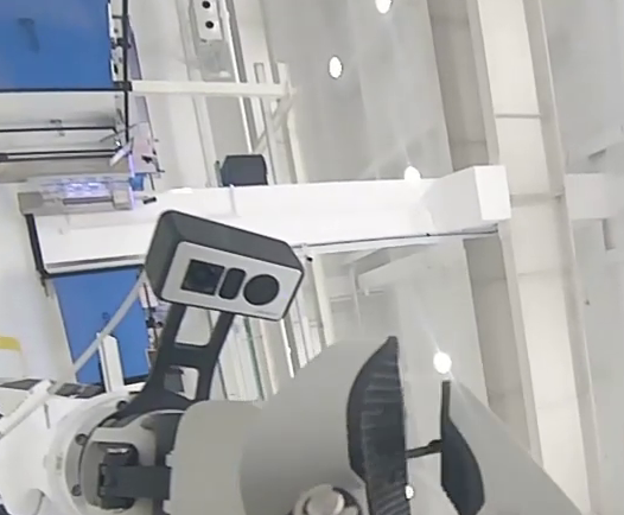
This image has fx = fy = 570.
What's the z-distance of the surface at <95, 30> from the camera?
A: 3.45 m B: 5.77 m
A: 3.45 m
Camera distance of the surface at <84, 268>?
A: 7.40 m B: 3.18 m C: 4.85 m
C: 4.85 m
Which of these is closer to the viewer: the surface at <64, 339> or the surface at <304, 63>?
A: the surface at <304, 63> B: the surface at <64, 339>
B: the surface at <64, 339>
